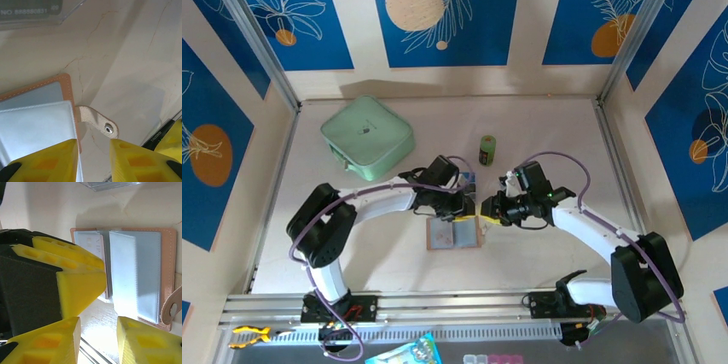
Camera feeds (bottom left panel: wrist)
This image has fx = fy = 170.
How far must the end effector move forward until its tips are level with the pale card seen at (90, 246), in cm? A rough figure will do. That'd be 14 centimetres.
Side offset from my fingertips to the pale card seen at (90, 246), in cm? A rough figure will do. Just about 1 centimetre to the left.
